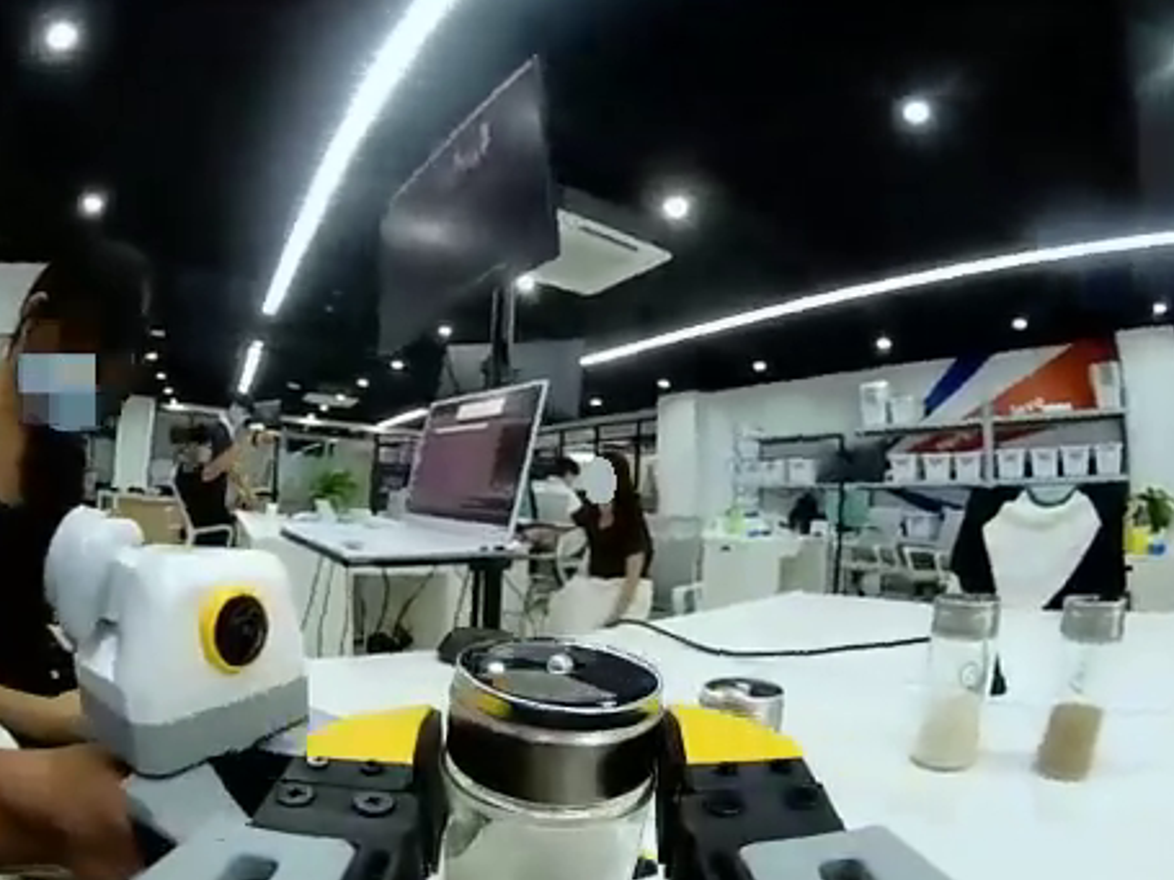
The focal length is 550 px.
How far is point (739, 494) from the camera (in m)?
5.480
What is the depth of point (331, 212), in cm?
319.5
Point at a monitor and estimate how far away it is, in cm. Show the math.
Position in the image: (470, 460)
Endpoints: (463, 521), (484, 393)
Size in pixels = sqrt((484 - 463)^2 + (521 - 393)^2) = 130 px
True size ≈ 21.7 cm
Depth = focal length * true size / size in pixels = 550 * 21.7 / 130 = 91.8 cm
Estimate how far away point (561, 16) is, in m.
1.682
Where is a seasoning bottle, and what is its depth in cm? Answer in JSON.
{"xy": [963, 620], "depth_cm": 27.1}
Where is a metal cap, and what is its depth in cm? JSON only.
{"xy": [550, 723], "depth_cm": 9.0}
